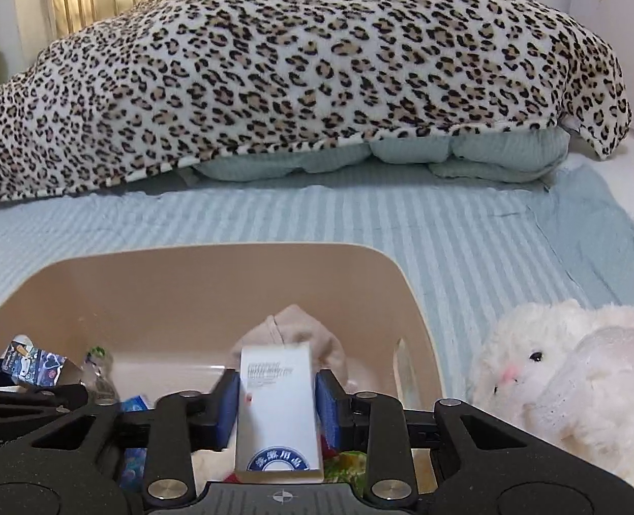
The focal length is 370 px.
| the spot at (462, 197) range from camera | 55.1 cm. |
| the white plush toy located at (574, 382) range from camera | 14.7 cm. |
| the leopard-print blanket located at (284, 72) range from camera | 50.0 cm. |
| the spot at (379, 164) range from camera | 66.8 cm. |
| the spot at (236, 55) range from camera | 49.2 cm. |
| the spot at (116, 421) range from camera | 7.4 cm. |
